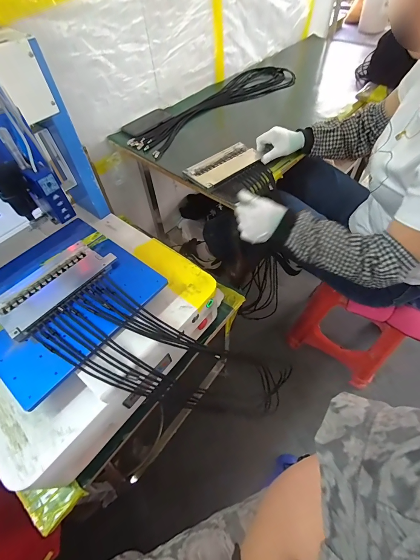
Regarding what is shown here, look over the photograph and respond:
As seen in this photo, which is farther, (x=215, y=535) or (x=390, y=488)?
(x=215, y=535)

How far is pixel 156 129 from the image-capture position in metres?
0.80

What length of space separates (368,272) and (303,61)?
1.37 meters

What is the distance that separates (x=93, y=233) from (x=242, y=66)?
37.26 inches

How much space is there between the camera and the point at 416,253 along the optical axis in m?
0.78

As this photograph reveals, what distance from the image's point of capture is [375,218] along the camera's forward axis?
2.117ft

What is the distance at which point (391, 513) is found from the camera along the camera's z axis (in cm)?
15.4

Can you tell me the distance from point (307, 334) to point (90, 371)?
0.89m

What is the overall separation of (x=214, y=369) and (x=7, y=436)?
71.1 cm

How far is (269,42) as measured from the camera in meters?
1.11

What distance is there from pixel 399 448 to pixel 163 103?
3.387 ft

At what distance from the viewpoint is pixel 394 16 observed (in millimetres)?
457

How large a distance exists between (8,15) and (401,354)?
5.056 feet

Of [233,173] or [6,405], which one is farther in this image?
[233,173]

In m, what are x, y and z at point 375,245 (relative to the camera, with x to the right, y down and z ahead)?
(0.299, -0.063, 0.493)

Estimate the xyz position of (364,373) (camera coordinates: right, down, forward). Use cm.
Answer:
(57.6, 34.7, 101.4)

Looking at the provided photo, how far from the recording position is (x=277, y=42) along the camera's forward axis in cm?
114.0

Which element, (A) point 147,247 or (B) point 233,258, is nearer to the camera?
(A) point 147,247

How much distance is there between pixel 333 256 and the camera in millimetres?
528

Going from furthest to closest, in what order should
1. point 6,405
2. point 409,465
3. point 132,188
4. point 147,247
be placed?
point 132,188 → point 147,247 → point 6,405 → point 409,465

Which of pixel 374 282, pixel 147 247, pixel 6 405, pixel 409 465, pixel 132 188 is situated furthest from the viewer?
pixel 132 188

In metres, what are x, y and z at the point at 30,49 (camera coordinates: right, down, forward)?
(-0.282, -0.362, 0.429)

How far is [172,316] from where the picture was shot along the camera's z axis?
1.712ft
